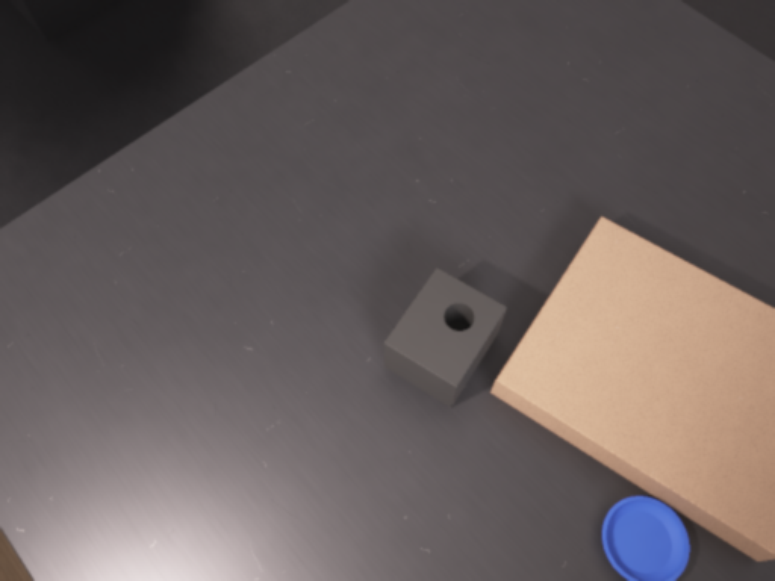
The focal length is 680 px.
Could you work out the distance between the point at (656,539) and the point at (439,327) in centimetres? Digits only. 23.9
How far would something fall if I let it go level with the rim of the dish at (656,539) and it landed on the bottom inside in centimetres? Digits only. 0.9
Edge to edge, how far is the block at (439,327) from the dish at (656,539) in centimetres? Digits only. 15.0
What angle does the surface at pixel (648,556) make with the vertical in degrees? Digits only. 90
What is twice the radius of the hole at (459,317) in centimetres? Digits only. 2.5
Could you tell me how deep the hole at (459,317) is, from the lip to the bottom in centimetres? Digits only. 3.9
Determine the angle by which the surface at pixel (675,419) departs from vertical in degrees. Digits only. 90
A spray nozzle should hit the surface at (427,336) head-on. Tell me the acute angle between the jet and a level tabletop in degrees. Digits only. 90
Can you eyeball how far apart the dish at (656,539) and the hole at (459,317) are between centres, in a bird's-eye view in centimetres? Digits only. 22.1
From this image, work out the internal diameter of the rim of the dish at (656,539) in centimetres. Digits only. 6.1
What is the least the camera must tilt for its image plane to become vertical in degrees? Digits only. 65
